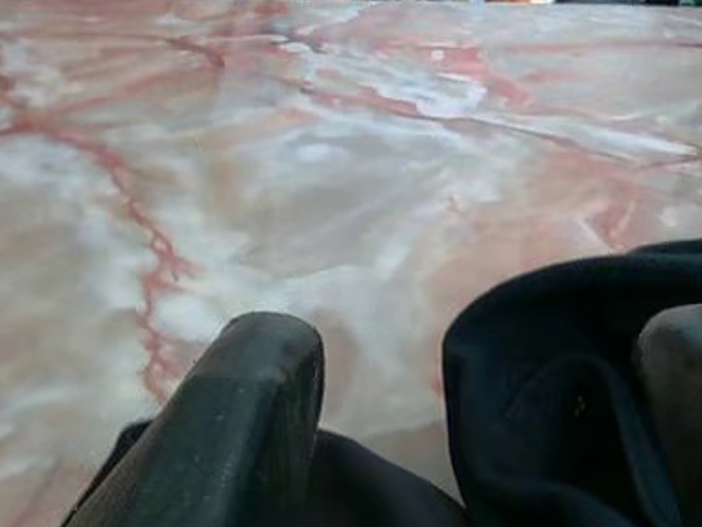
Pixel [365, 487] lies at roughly 6.9 inches from the camera.
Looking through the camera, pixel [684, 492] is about 3.3 inches away.
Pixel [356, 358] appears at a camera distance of 10.6 inches.
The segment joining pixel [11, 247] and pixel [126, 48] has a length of 12.3 inches.
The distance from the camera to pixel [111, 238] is 13.8 inches.
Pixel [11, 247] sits 13.6 inches from the camera.
